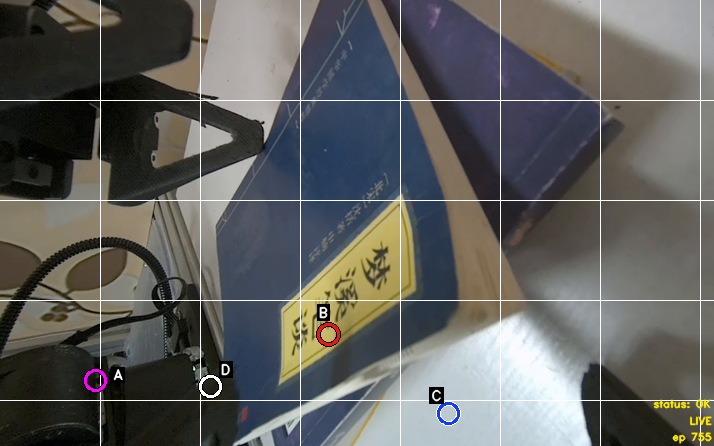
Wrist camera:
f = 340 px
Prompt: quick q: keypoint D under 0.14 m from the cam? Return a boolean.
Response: true

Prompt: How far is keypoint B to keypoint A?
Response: approximately 0.274 m

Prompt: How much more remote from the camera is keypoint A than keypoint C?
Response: approximately 0.161 m

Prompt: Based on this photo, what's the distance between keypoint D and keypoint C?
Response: approximately 0.098 m

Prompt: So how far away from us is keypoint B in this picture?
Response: approximately 0.123 m

